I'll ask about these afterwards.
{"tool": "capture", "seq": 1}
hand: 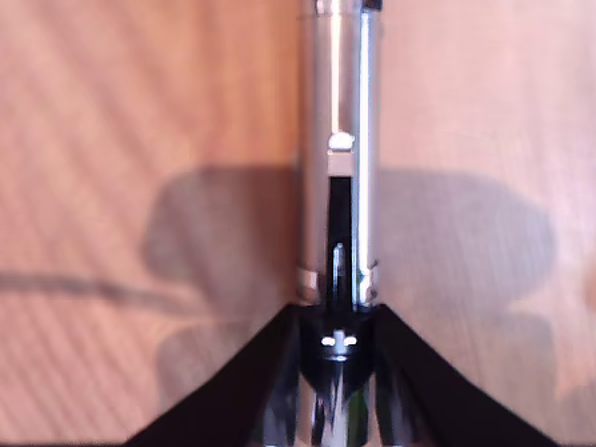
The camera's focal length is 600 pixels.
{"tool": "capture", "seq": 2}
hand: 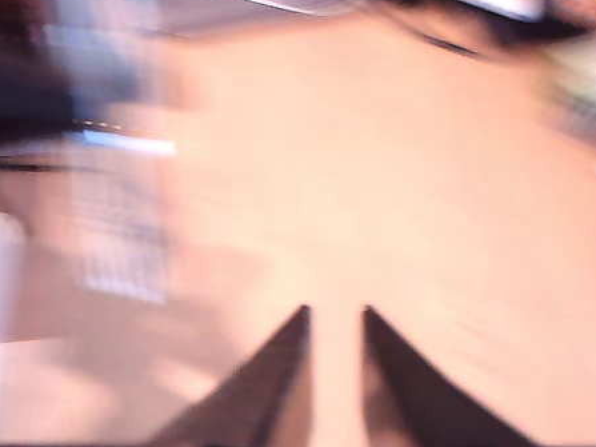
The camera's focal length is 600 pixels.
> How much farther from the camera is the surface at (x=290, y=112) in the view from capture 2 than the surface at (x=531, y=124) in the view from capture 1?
38.3 centimeters
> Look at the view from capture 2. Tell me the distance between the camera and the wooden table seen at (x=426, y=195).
50.4 centimeters
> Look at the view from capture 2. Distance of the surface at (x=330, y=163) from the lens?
51.3 centimeters
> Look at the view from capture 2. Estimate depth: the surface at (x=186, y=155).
50.2 centimeters
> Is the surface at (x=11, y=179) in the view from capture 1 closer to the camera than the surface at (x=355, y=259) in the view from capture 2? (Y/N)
Y
